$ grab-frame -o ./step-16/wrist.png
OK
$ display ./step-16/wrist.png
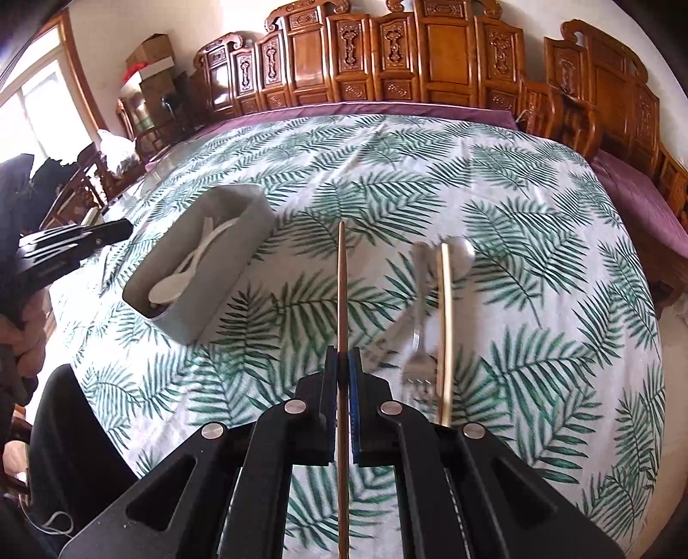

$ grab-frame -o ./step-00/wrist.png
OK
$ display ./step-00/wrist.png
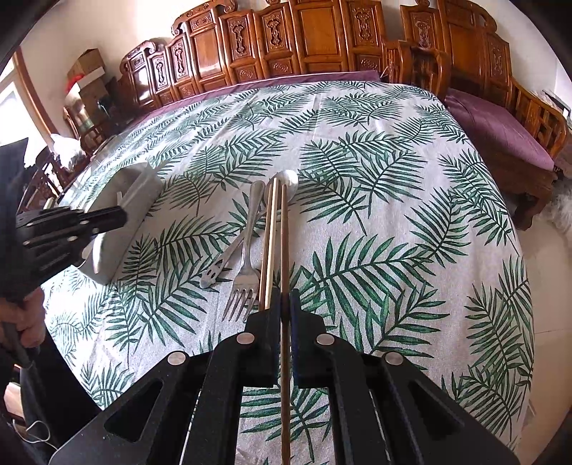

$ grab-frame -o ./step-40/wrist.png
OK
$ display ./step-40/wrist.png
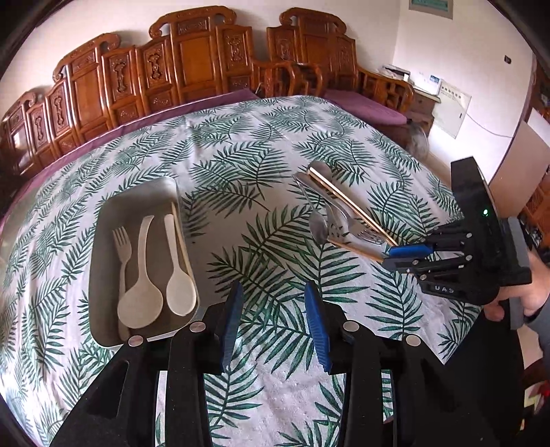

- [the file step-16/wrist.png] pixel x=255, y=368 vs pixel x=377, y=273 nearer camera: pixel x=255, y=368
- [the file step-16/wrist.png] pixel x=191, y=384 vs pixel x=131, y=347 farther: pixel x=131, y=347
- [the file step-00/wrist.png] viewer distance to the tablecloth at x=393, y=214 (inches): 8
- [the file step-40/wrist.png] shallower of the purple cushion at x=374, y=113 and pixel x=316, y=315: pixel x=316, y=315
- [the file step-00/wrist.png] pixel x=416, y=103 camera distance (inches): 14
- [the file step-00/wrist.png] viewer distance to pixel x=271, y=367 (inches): 3
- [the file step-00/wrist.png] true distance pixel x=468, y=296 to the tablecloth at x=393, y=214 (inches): 5
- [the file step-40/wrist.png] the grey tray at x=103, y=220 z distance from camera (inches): 9
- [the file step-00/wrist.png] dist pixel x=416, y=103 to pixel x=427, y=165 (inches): 10
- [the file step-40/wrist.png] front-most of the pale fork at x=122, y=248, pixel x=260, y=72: pale fork at x=122, y=248
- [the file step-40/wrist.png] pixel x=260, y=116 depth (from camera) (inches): 20
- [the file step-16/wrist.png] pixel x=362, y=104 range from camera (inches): 39
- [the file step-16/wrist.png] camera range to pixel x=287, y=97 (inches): 47
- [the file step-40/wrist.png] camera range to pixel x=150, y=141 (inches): 18
